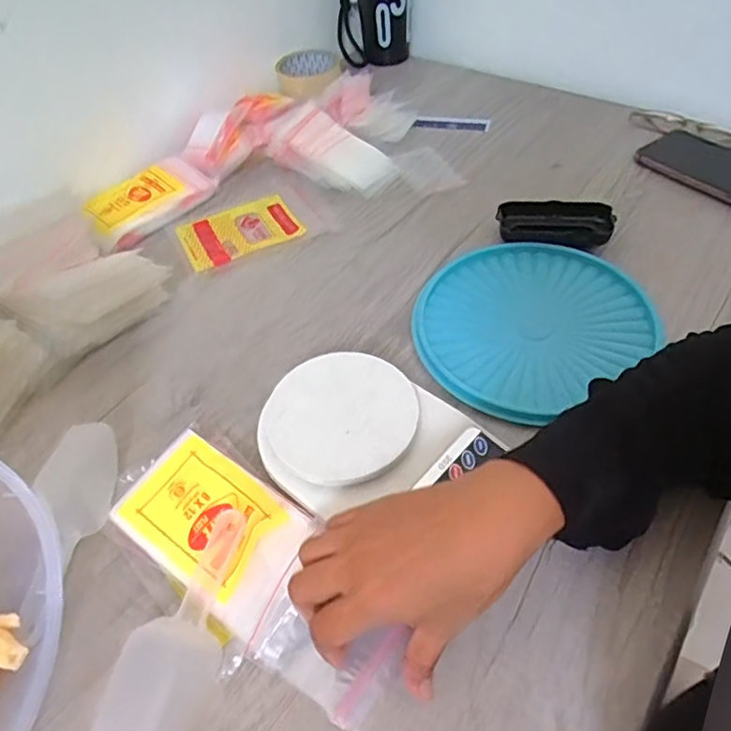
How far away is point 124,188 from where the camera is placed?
666mm

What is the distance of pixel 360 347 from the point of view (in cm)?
53.4

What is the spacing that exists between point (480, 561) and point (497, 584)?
14 mm

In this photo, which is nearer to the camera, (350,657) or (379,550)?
(379,550)

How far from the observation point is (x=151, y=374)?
1.730 feet

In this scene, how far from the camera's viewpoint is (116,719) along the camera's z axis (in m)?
0.341

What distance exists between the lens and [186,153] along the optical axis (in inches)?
27.39

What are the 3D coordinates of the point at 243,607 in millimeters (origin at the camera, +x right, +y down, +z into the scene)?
(-78, 155, 376)

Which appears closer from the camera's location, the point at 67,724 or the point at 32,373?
the point at 67,724

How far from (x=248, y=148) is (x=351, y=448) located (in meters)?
0.429

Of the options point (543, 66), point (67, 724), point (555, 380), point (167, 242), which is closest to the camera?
point (67, 724)

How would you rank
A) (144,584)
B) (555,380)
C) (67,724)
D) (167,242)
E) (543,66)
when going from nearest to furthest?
(67,724) → (144,584) → (555,380) → (167,242) → (543,66)

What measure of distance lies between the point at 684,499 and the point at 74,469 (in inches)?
17.03

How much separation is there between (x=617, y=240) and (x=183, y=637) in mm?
532

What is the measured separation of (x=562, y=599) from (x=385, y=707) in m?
0.129

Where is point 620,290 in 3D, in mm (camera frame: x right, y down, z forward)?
(232, -68, 533)

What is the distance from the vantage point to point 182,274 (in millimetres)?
596

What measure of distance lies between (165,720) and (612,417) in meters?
0.338

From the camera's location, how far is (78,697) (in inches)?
14.26

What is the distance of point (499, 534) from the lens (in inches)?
12.13

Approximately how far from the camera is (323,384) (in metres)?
0.456

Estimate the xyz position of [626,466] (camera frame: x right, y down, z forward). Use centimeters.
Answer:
(18.0, 6.9, 40.5)

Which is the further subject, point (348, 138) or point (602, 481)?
point (348, 138)
